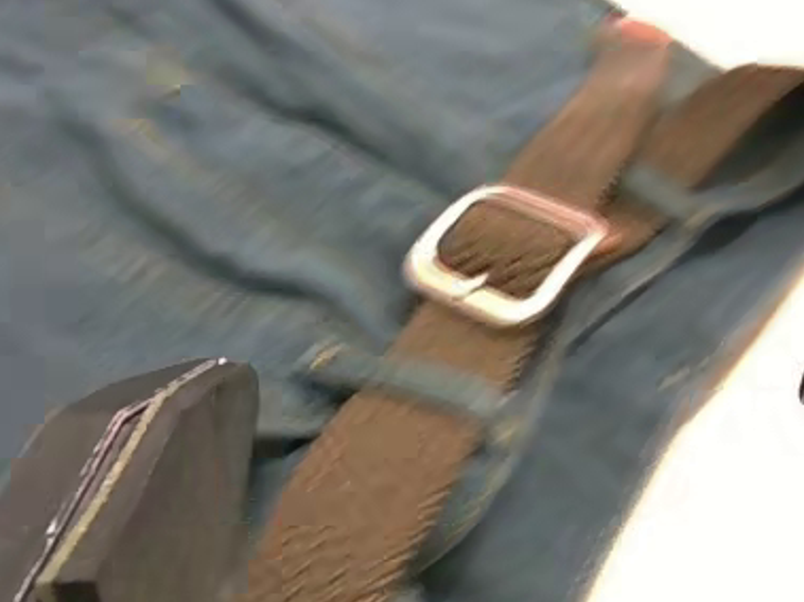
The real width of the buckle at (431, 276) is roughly 45mm.
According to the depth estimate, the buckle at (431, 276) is 237mm from the camera.
